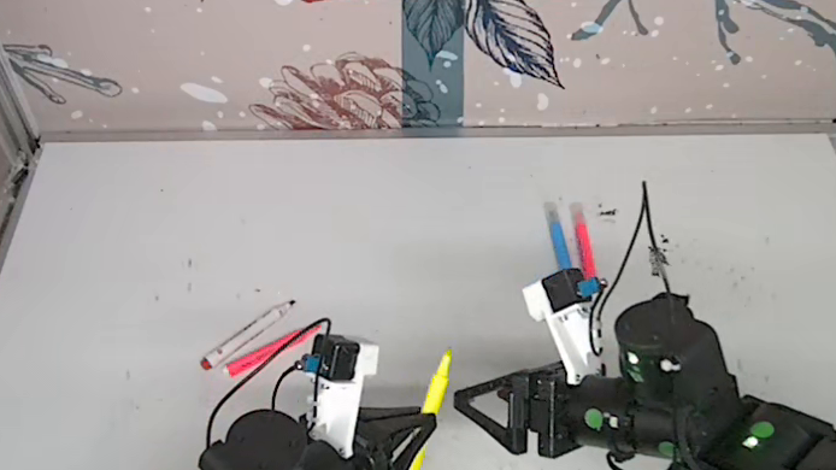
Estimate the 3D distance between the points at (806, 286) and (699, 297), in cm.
13.0
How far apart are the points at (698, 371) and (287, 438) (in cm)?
29.1
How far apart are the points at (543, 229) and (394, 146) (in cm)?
27.0
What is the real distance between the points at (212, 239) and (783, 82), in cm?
81.2
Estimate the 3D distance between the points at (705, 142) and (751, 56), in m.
0.134
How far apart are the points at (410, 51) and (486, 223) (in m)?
0.257
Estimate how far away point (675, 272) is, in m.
1.090
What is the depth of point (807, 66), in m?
1.204
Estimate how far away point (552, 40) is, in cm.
118.2
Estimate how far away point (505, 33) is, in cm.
117.5
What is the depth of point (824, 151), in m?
1.224
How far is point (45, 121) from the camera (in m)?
1.257
